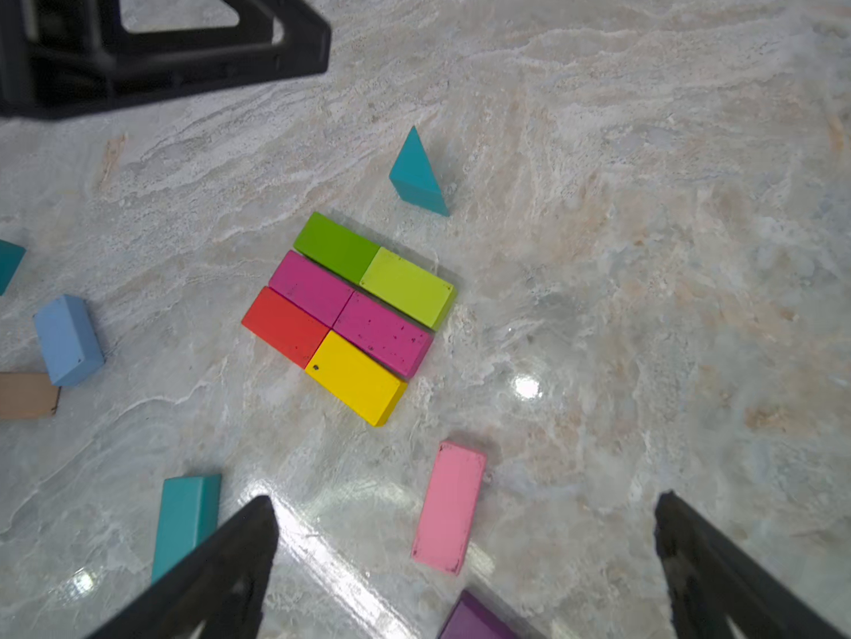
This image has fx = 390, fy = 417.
Operator: Let me know whether the pink block at (449, 508) exceeds 15 mm in width. (Y/N)
Robot: Y.
Operator: How much length does the building blocks have, in mm? Digits only.
Robot: 64
Operator: What distance separates the building blocks from the camera, in mm? Digits only.
Robot: 261
Operator: Which is nearer to us in this shot, the light blue block at (69, 338) or the teal flat block at (185, 523)?
Robot: teal flat block
Operator: How far back from the lens is the teal wedge, in mm? Digits only.
Robot: 267
